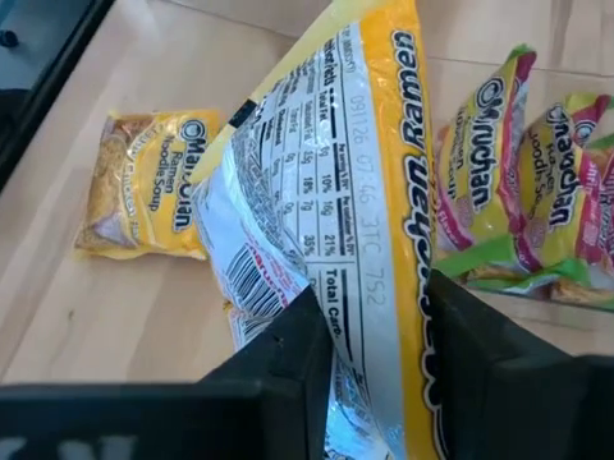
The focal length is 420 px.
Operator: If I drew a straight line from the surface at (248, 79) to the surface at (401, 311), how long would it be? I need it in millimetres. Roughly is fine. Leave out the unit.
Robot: 371
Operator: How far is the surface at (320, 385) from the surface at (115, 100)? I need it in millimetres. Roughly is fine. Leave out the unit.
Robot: 421
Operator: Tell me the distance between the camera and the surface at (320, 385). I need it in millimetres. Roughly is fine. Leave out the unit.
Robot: 72
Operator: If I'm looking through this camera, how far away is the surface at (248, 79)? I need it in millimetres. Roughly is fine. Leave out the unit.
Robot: 406
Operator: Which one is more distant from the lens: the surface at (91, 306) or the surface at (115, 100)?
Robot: surface at (115, 100)
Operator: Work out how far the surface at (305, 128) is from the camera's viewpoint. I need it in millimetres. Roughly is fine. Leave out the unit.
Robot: 99
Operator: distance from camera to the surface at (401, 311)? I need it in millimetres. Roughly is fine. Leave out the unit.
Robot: 80
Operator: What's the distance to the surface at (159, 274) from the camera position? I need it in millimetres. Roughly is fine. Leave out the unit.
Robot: 339
